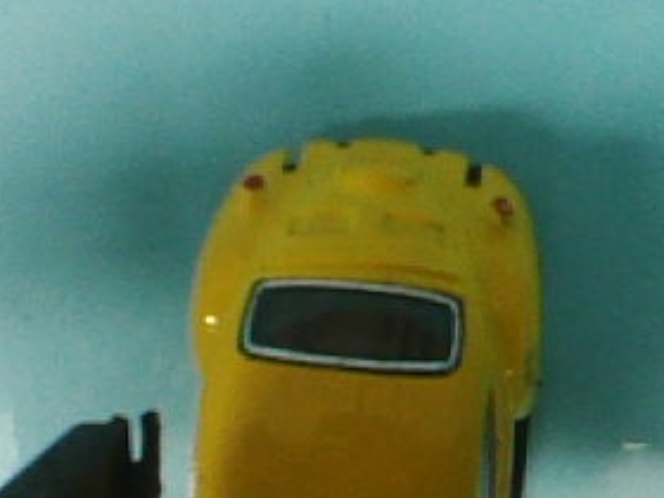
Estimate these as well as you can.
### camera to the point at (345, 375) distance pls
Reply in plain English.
Looking through the camera, the point at (345, 375) is about 12.3 cm away.

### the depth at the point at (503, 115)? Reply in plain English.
The camera is separated from the point at (503, 115) by 15.9 cm.

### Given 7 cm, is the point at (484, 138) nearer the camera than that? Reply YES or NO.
NO

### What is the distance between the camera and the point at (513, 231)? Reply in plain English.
The point at (513, 231) sits 14.0 cm from the camera.

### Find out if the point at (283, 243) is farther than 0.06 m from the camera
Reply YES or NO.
YES

